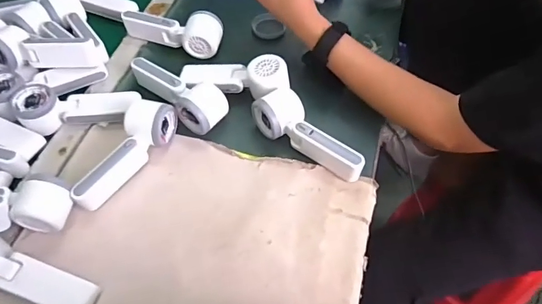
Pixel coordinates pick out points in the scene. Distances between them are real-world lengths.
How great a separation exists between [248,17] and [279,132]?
0.301 meters

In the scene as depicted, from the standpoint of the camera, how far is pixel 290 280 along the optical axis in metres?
0.470

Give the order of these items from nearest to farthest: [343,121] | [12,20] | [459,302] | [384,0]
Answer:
1. [343,121]
2. [12,20]
3. [384,0]
4. [459,302]

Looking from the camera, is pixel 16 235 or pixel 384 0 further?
pixel 384 0

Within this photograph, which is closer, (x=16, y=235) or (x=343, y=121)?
(x=16, y=235)

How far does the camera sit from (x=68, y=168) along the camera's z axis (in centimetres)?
56.0

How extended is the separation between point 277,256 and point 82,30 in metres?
0.484

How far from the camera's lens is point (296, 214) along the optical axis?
51.3 cm

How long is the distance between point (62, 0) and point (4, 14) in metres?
0.092

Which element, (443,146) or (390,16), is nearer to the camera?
(443,146)

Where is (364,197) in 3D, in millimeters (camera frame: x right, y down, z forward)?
(121, 59, 524)

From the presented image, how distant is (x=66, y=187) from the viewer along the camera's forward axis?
0.486m

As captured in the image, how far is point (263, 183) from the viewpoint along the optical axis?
1.756 ft

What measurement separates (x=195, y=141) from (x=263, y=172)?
11.1cm

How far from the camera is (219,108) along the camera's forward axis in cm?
57.6

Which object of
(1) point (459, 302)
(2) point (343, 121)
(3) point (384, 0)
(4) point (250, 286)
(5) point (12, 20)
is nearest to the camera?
(4) point (250, 286)

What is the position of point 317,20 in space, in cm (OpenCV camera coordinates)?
(6.5, -18.2, 56.4)

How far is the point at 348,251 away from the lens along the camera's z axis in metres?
0.484

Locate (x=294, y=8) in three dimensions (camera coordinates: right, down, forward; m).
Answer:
(0.032, -0.197, 0.557)

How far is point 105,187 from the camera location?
0.517m

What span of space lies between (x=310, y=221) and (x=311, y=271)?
0.062m

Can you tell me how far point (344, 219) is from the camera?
50.6cm

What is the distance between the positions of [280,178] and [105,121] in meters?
0.270
